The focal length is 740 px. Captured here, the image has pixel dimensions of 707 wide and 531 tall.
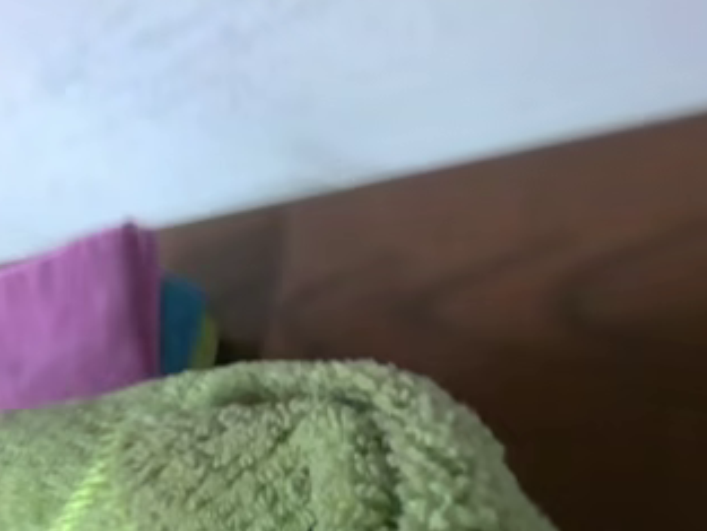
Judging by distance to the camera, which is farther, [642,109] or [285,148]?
[285,148]

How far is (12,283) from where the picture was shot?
49.3 cm

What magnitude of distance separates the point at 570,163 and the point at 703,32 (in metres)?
0.092

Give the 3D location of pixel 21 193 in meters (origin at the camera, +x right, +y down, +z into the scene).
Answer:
(-0.362, -0.078, 0.800)

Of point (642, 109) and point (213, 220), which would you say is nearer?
point (642, 109)

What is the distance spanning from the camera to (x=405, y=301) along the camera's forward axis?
0.443m

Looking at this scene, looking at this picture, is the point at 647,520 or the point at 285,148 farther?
the point at 285,148

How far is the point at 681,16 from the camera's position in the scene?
14.87 inches

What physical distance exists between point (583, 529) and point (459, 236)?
0.629ft

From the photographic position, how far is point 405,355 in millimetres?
421

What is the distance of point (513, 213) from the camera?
427 millimetres

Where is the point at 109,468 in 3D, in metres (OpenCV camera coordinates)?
(-0.054, 0.045, 0.159)

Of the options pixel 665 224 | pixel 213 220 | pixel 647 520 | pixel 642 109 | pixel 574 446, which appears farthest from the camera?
pixel 213 220

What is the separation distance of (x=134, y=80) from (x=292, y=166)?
137 millimetres

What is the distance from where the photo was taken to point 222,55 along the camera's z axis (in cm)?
51.4

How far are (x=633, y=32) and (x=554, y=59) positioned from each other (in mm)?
46

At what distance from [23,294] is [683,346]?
1.316 feet

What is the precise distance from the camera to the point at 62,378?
17.80 inches

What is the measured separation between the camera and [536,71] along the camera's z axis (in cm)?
43.7

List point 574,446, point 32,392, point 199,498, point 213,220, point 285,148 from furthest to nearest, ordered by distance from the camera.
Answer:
1. point 213,220
2. point 285,148
3. point 32,392
4. point 574,446
5. point 199,498

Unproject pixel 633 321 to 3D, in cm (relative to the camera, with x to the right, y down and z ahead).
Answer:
(13.2, 2.7, 34.5)

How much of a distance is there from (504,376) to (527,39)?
0.191 metres

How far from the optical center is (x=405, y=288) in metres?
0.448
